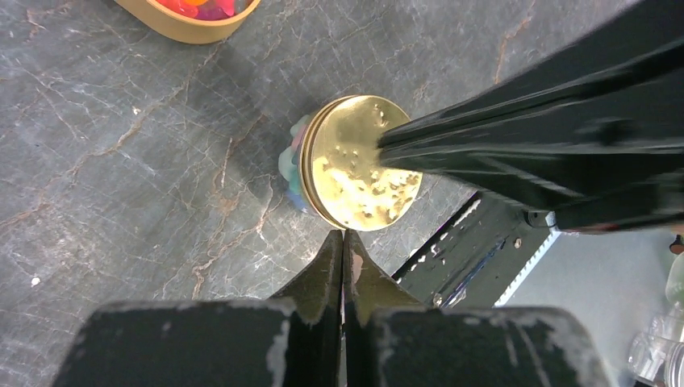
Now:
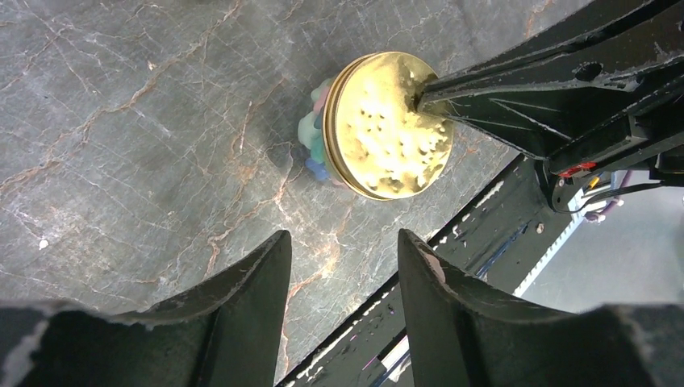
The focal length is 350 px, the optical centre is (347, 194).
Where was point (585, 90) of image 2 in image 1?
moved
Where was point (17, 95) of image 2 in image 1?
[10, 145]
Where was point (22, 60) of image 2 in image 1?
[15, 112]
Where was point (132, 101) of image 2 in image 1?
[118, 144]
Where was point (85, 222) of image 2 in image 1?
[74, 259]
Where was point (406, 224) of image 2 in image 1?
[385, 245]
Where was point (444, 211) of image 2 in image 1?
[422, 231]
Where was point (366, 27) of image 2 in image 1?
[341, 61]
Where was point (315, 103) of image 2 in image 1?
[294, 139]
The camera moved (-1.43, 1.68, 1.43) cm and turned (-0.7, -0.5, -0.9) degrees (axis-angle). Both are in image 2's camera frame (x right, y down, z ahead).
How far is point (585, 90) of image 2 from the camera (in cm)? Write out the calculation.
Same point in image 1: it moved, so can't triangulate
Depth: about 16.4 cm
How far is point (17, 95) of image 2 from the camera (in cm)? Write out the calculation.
Same point in image 1: (10, 145)
Lens distortion: small
Without the rotation = (10, 145) rotated by (0.7, 0.5, 0.9) degrees = (16, 136)
Shift in y = 136 - 95 = 41 px
Pixels from centre = 136 - 194 = -58 px
Depth = (focal length * move down - pixels from centre * move ahead) / shift = (350 * 1.68 - (-58) * 1.43) / 41 = (588 - (-82.94)) / 41 = 670.94 / 41 = 16.4 cm
